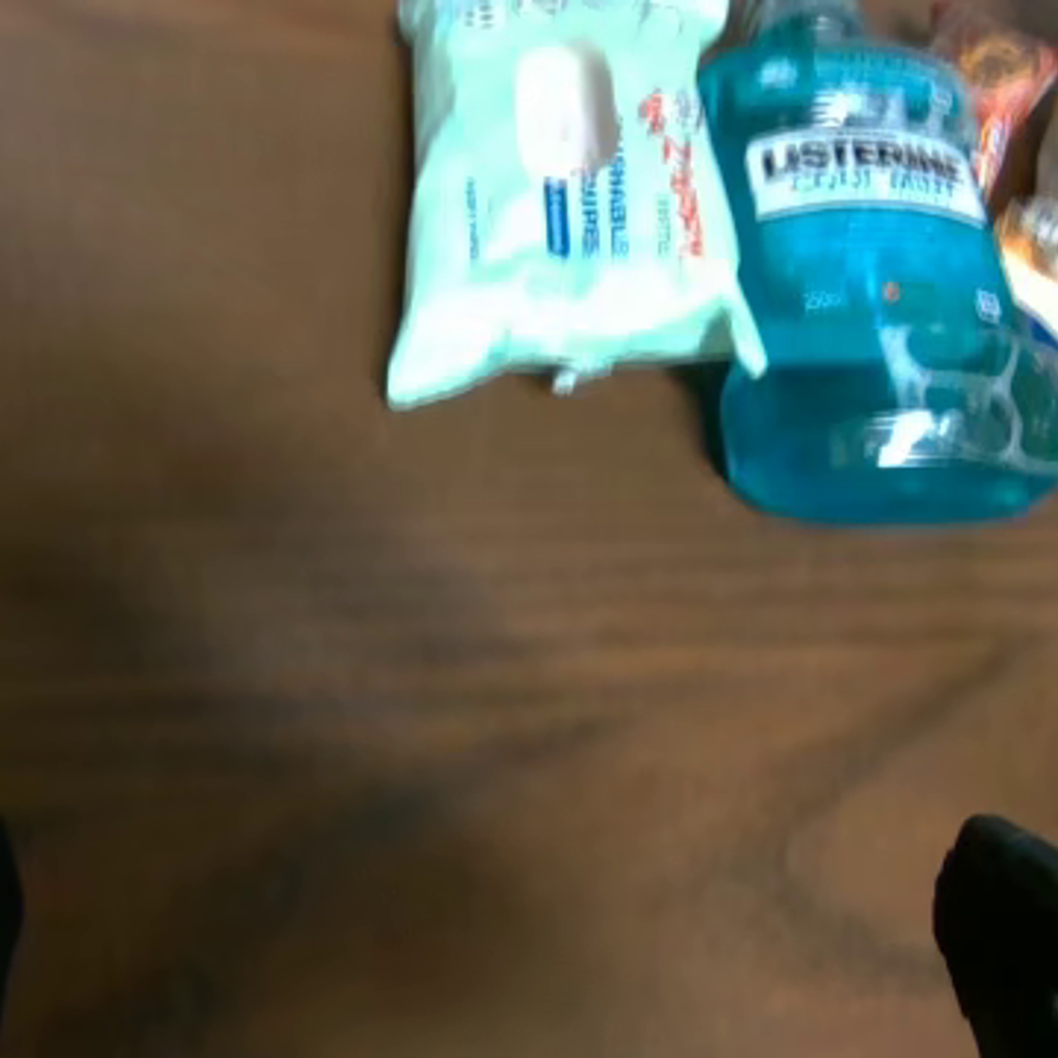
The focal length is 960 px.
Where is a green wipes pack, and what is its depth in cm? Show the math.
Location: (571, 254)
Opposite edges: (415, 204), (724, 204)
Size in pixels = 724 - 415 = 309 px
True size ≈ 6.7 cm
Distance = focal length * true size / size in pixels = 960 * 6.7 / 309 = 20.8 cm
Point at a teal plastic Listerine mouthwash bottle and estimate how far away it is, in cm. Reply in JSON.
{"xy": [906, 421], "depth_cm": 20.3}
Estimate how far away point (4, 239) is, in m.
0.199
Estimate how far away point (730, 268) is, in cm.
20.3
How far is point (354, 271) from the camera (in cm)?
22.2
